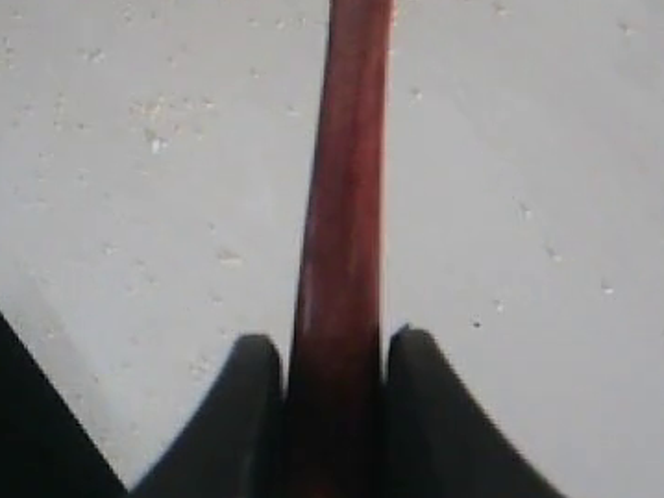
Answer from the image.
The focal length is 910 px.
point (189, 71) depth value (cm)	29.4
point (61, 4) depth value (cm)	30.7
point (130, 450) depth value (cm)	33.9
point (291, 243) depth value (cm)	29.3
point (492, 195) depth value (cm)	26.2
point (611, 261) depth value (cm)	25.3
